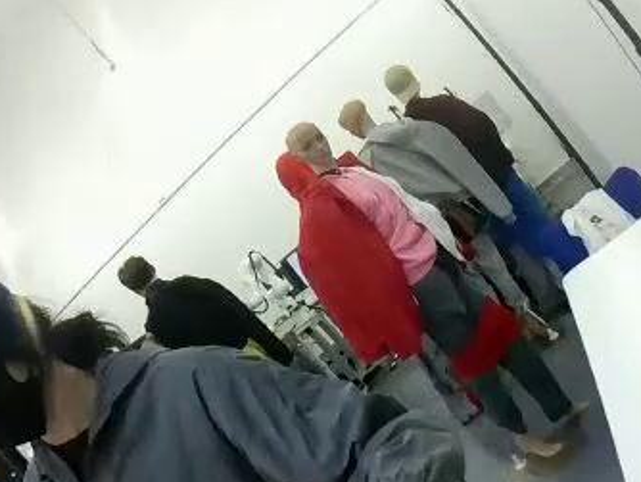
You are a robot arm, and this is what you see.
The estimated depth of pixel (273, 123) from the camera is 14.2 ft.
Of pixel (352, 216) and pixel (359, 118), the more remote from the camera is pixel (359, 118).
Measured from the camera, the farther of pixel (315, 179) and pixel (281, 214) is pixel (281, 214).
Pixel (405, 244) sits 7.9 ft from the camera.
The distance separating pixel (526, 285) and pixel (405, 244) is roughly 4.0 ft.
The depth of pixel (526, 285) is 11.0 ft.
